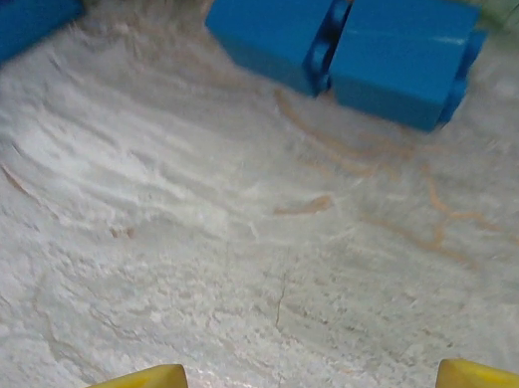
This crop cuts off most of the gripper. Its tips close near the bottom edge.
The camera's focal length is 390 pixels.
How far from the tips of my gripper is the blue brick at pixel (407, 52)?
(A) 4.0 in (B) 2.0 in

A

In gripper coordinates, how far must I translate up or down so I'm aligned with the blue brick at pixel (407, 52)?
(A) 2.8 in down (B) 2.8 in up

B

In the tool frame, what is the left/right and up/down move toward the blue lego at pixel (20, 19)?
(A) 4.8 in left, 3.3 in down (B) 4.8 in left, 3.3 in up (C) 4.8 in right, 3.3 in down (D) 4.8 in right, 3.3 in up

B

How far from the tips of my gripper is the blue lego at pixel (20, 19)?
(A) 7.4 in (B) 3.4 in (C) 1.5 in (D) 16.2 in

A

